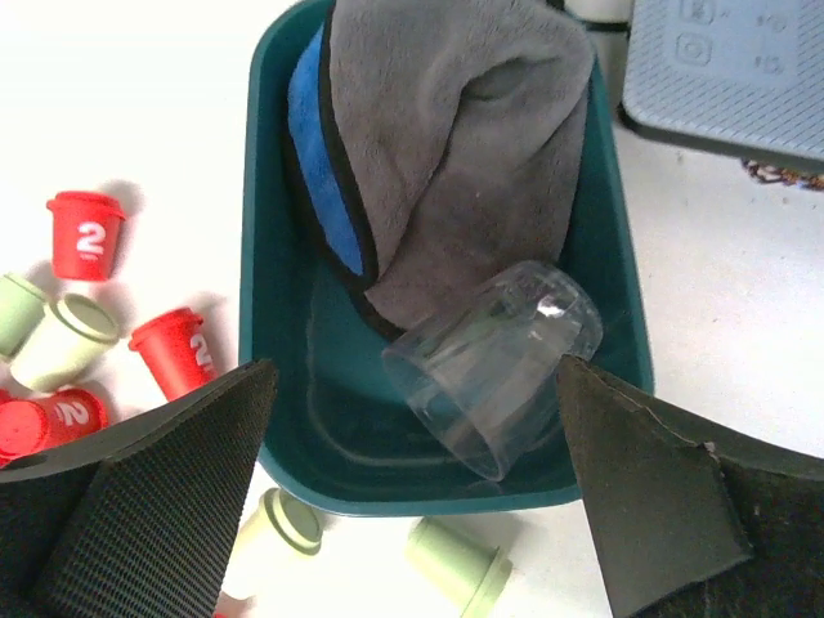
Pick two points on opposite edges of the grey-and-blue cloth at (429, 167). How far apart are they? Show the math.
Real size ≈ 14.3 cm
Edges: (287, 167), (578, 167)
Size in pixels = 578 - 287 = 291 px
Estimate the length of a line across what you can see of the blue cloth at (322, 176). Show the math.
Real size ≈ 9.8 cm
Edges: (301, 55), (336, 253)
Size in pixels = √((336 - 301)² + (253 - 55)²) = 201 px
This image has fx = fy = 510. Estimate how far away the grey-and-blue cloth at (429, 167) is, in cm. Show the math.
Distance = focal length × real size / size in pixels = 510 × 14.3 / 291 = 25.1 cm
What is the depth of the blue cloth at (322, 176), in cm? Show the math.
Distance = focal length × real size / size in pixels = 510 × 9.8 / 201 = 24.9 cm
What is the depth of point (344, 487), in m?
0.219
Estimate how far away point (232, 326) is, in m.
0.270
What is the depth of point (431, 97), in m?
0.224
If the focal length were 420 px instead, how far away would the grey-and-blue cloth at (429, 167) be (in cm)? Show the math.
Distance = focal length × real size / size in pixels = 420 × 14.3 / 291 = 20.6 cm
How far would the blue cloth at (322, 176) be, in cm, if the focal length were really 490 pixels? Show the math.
Distance = focal length × real size / size in pixels = 490 × 9.8 / 201 = 23.9 cm
